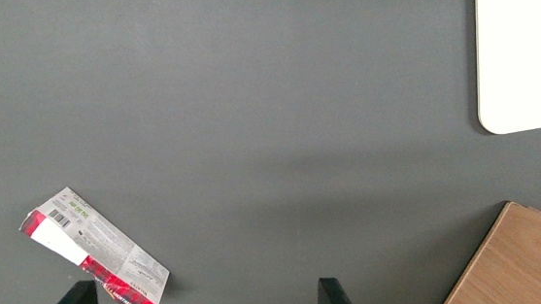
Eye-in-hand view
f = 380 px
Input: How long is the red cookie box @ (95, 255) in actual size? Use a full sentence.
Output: Taking its longest dimension, the red cookie box @ (95, 255) measures about 21.3 cm.
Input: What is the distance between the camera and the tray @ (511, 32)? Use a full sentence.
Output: The distance between the camera and the tray @ (511, 32) comes out to 51.6 cm.
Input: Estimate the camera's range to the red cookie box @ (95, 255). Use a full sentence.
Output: Looking through the camera, the red cookie box @ (95, 255) is about 51.6 cm away.
